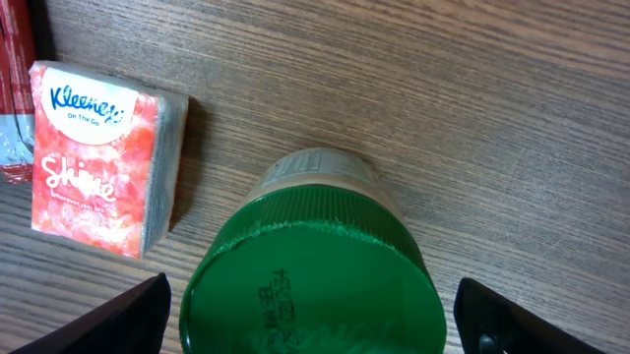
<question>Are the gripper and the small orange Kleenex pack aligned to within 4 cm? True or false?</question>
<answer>false</answer>
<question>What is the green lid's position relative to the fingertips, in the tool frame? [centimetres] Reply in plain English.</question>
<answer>The displacement from the fingertips to the green lid in the end-effector frame is 0.0 cm to the left, 1.7 cm up and 1.6 cm back.</answer>
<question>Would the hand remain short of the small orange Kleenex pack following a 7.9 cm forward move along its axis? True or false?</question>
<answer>false</answer>
